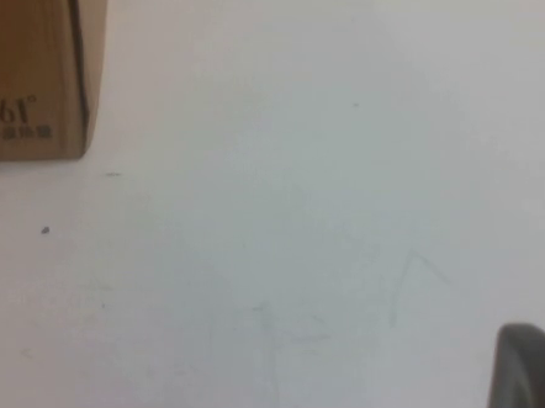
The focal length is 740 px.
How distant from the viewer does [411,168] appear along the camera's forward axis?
14.87 inches

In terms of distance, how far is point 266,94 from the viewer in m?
0.423

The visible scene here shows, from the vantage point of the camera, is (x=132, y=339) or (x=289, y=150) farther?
(x=289, y=150)

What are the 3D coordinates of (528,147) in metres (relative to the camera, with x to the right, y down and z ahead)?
(0.136, -0.030, 0.399)

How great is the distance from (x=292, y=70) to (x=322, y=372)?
0.223m

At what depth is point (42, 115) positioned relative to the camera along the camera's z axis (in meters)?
0.344

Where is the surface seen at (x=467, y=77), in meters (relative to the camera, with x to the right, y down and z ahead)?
(0.117, -0.076, 0.454)

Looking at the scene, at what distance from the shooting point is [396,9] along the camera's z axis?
520mm

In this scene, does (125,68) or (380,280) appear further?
(125,68)

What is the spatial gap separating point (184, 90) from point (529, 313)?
0.221 m

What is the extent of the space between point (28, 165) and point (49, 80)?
46 millimetres

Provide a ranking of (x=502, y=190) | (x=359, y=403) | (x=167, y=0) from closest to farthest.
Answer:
(x=359, y=403) → (x=502, y=190) → (x=167, y=0)

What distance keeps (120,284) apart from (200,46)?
206mm

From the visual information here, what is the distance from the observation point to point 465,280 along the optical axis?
0.318 m

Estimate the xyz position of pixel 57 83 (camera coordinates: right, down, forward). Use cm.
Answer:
(-9.6, -5.4, 33.5)

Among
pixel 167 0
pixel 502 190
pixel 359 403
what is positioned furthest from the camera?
pixel 167 0

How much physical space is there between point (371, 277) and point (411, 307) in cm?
2.1

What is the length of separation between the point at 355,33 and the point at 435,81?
2.79 inches

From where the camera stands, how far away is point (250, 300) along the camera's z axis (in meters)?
0.299

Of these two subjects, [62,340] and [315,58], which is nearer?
[62,340]

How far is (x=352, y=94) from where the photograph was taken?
1.410 ft

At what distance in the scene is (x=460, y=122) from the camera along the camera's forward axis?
1.360ft

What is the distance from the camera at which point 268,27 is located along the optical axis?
486 mm
